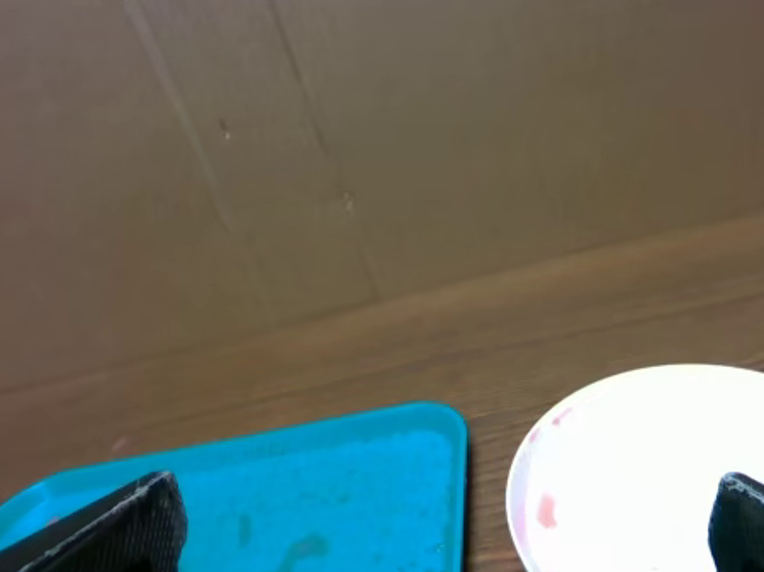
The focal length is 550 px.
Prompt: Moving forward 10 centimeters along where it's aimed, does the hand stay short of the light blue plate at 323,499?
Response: Yes

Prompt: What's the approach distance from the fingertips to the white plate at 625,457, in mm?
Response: 180 millimeters in the pointing direction.

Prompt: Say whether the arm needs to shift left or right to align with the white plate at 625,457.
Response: For the white plate at 625,457, it's right.

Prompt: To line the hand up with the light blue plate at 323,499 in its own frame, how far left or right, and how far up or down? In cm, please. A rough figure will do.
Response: In the tool frame, pointing the fingers straight at the light blue plate at 323,499 calls for a shift of 8 centimeters left and 20 centimeters down.

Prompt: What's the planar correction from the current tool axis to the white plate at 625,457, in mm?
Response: The in-plane displacement from the gripper axis to the white plate at 625,457 amounts to 103 millimeters right and 141 millimeters down.

